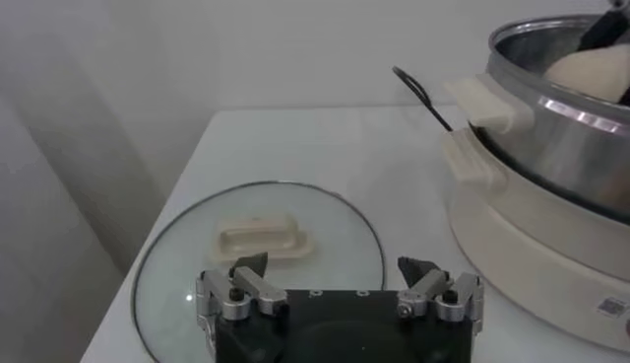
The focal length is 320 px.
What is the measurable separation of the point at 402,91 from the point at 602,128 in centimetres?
48.1

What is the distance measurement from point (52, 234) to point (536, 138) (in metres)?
0.725

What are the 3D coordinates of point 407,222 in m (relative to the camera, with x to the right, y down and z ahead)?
(0.121, 0.052, 0.432)

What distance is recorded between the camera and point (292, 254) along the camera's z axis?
0.347 meters

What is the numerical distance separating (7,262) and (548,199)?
0.703 meters

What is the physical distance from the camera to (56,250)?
578 mm

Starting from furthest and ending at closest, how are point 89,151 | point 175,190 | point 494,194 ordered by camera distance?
point 89,151
point 175,190
point 494,194

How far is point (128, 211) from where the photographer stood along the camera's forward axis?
0.843 metres

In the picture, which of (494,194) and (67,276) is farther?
(67,276)

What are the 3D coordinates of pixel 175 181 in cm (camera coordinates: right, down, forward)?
(-34.3, -0.5, 78.5)

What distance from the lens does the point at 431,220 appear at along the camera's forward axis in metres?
0.434

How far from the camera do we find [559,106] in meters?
0.229

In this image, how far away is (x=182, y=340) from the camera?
0.305 meters

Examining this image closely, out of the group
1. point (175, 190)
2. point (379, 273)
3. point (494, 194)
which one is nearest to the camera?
point (494, 194)

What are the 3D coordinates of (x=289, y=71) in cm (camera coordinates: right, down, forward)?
(-5.3, -21.8, 63.5)

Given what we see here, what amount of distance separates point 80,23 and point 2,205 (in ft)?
1.087

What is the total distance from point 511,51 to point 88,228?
0.784m

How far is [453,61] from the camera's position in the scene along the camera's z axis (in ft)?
2.070

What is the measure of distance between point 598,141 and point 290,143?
43.7 centimetres

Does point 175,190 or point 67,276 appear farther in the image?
point 67,276

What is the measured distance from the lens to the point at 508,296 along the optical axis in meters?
0.334

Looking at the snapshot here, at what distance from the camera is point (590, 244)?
251 millimetres

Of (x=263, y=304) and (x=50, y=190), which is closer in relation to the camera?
(x=263, y=304)
